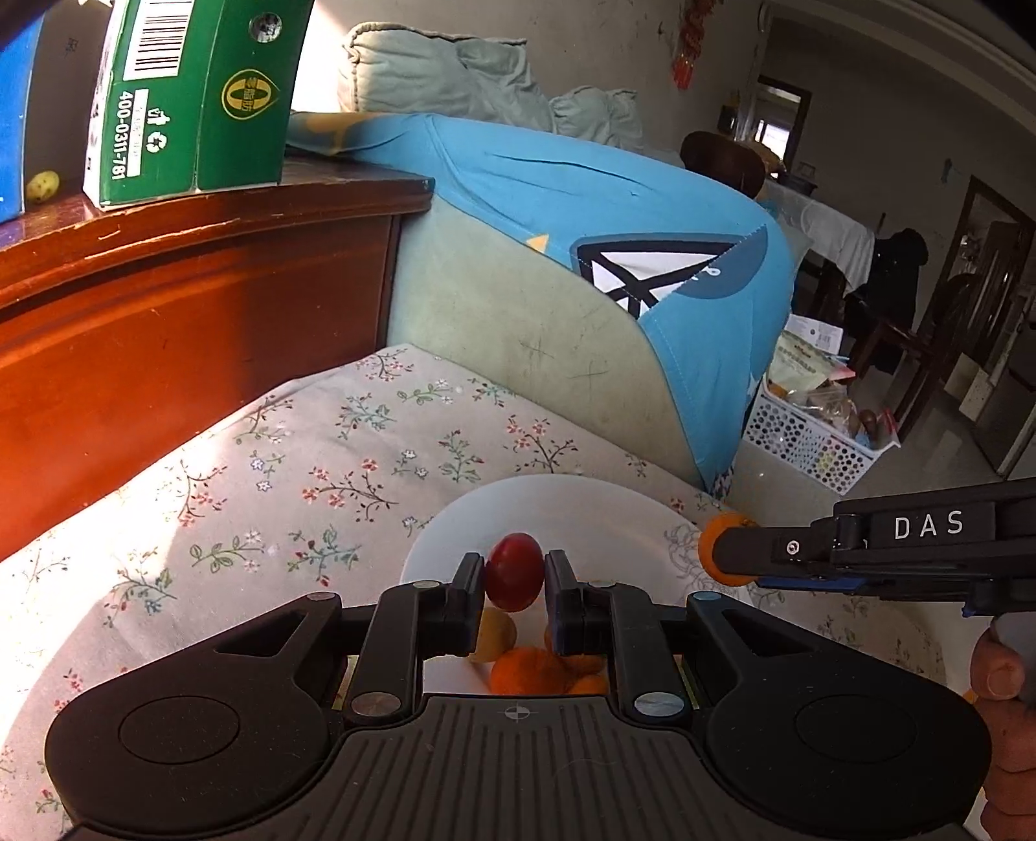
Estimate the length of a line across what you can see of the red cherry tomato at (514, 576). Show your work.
Actual span ≈ 2.4 cm
Edge pixels: (514, 534), (514, 612)
Span in pixels = 612 - 534 = 78 px
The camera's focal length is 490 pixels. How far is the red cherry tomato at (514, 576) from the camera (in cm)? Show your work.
Depth = focal length · actual span / span in pixels = 490 · 2.4 / 78 = 15.1 cm
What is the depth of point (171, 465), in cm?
25.8
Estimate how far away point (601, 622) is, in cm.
9.8
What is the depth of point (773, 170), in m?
1.796
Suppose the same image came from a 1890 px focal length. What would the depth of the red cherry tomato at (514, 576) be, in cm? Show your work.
Depth = focal length · actual span / span in pixels = 1890 · 2.4 / 78 = 58.2 cm
